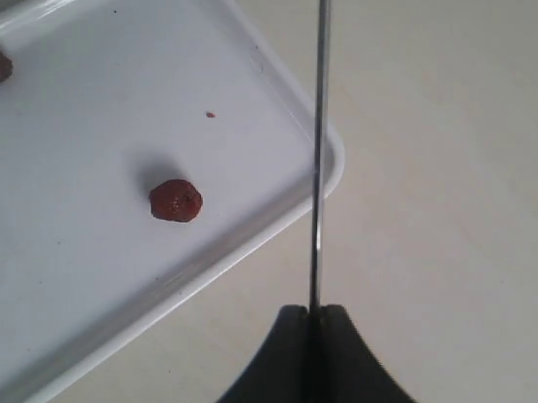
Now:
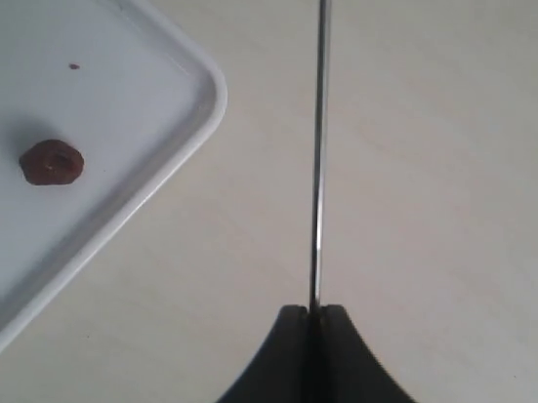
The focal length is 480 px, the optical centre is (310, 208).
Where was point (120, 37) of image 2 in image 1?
[255, 95]
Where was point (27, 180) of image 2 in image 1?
[152, 213]
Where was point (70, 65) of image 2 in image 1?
[207, 114]
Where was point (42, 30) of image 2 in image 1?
[187, 77]
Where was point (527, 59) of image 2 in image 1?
out of view
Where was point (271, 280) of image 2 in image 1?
hidden
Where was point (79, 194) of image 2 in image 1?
[192, 233]
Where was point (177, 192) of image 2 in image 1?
[280, 248]
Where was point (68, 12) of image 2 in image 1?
[213, 64]
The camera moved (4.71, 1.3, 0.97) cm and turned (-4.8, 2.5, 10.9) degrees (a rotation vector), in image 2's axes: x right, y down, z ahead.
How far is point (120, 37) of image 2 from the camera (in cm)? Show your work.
Same point in image 1: (255, 95)
Lens distortion: small
With the camera's turn undone = (255, 95) rotated by (4.8, -2.5, -10.9) degrees = (207, 66)
Shift in x = 207 - 120 = 87 px
Pixels from centre = 207 - 310 = -103 px
Depth = (focal length * move right - pixels from centre * move ahead) / shift = (480 * 4.71 - (-103) * 0.97) / 87 = (2260.8 - (-99.91)) / 87 = 2360.71 / 87 = 27.1 cm
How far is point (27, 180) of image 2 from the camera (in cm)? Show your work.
Same point in image 1: (152, 213)
Lens distortion: small
With the camera's turn undone = (152, 213) rotated by (4.8, -2.5, -10.9) degrees = (129, 205)
Shift in x = 129 - 27 = 102 px
Pixels from centre = 129 - 310 = -181 px
Depth = (focal length * move right - pixels from centre * move ahead) / shift = (480 * 4.71 - (-181) * 0.97) / 102 = (2260.8 - (-175.57)) / 102 = 2436.37 / 102 = 23.9 cm
